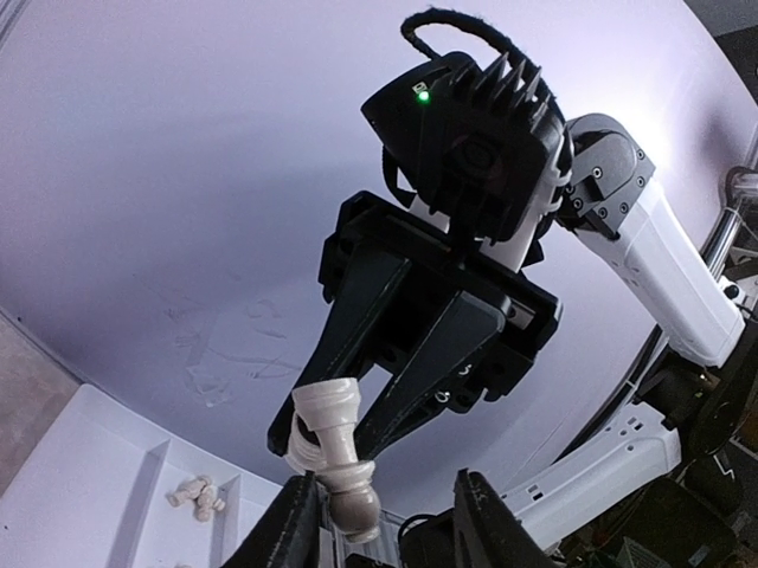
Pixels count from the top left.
Relative to the gripper, the small cream wooden pawn at 327,402 is on the left.
